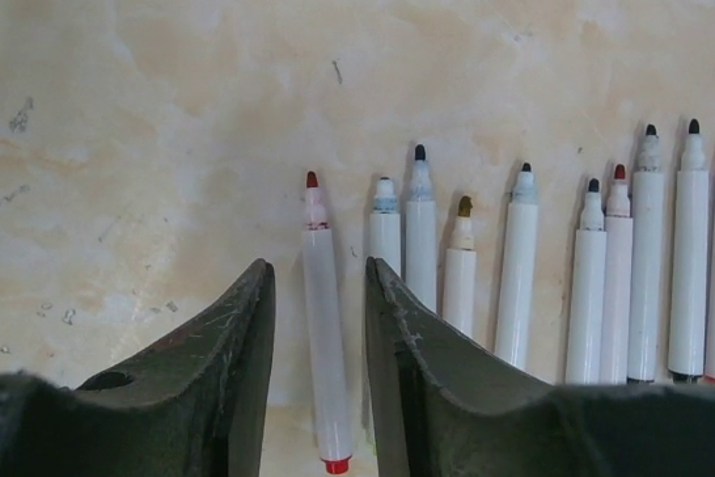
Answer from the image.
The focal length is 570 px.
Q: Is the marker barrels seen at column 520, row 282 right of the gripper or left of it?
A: Relative to my fingers, the marker barrels seen at column 520, row 282 is on my right.
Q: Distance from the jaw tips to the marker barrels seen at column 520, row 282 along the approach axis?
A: The marker barrels seen at column 520, row 282 lies ahead of the gripper tips, along the gripper axis, by 11 millimeters.
